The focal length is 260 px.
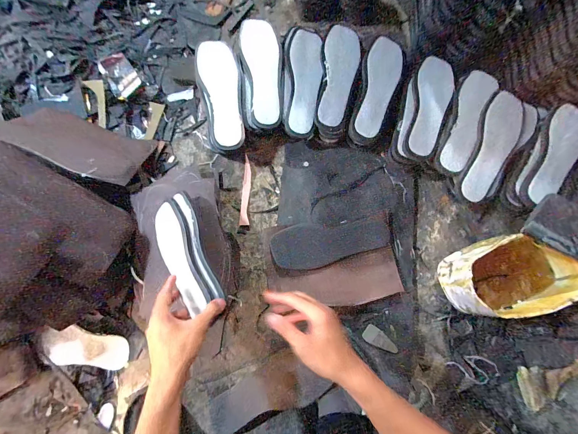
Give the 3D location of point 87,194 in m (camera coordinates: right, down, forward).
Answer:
(-0.387, -0.044, 0.509)

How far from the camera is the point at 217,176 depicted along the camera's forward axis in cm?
58.7

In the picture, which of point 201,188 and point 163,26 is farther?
point 163,26

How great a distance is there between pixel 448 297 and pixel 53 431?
2.682 feet

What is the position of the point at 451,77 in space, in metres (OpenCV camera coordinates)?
(0.353, -0.303, 0.576)

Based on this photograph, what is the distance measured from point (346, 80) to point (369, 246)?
0.36 metres

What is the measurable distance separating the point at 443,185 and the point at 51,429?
0.93m

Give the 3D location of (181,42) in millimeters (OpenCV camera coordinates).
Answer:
(-272, -443, 672)

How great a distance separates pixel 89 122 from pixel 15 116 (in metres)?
0.14

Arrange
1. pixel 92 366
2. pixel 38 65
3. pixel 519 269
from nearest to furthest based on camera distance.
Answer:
pixel 519 269 → pixel 92 366 → pixel 38 65

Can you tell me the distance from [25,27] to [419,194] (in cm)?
100.2

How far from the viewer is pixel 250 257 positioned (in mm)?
556

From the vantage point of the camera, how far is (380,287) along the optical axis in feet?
1.73

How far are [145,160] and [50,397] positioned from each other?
1.694 ft

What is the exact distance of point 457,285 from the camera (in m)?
0.47

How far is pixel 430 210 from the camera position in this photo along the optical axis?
57.6 centimetres

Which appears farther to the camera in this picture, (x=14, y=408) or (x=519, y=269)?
(x=14, y=408)

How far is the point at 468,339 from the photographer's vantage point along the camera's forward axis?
0.51m

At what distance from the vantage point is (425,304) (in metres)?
0.54

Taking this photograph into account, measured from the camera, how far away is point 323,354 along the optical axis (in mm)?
343

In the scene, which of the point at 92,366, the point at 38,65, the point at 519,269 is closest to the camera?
the point at 519,269

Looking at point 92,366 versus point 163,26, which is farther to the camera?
point 163,26

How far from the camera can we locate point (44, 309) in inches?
17.94
